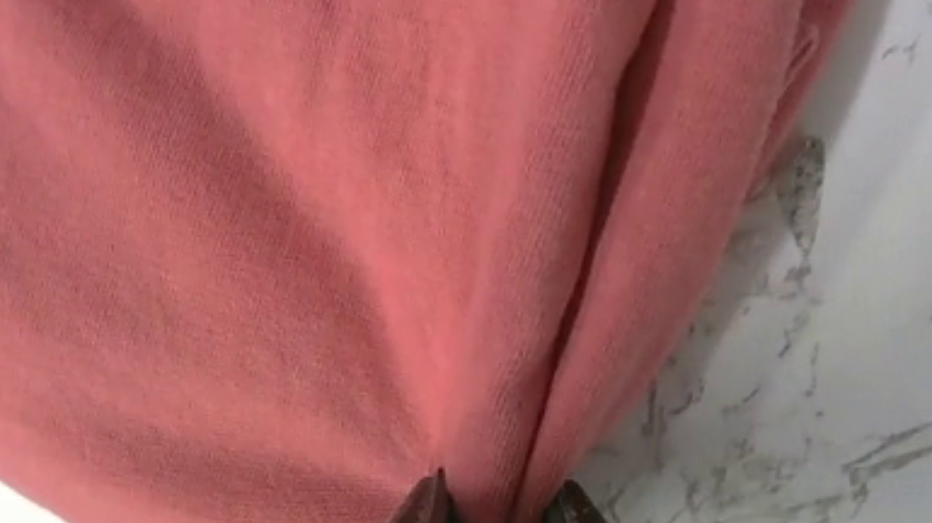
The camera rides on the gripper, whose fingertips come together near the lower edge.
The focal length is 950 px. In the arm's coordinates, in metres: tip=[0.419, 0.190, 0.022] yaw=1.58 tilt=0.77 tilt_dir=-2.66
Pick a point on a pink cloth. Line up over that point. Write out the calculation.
Pink cloth: at (255, 158)
Where the gripper would land: (499, 504)
Gap right in the image ≈ -0.047 m
Gap up in the image ≈ 0.054 m
Image right, in the arm's axes = (cos(yaw), sin(yaw)) = (cos(1.58), sin(1.58)) = (-0.009, 1.000)
Image up, in the arm's axes = (-sin(yaw), cos(yaw)) = (-1.000, -0.009)
Move = gap right × image right + gap up × image up = -0.047 × (-0.009, 1.000) + 0.054 × (-1.000, -0.009) = (-0.054, -0.047) m
New position = tip + move = (0.419, 0.190) + (-0.054, -0.047) = (0.365, 0.143) m
Distance to move = √((-0.054)² + (-0.047)²) = 0.072 m
Lined up before moving (within 0.02 m)? 0.072 ≥ 0.02, so no
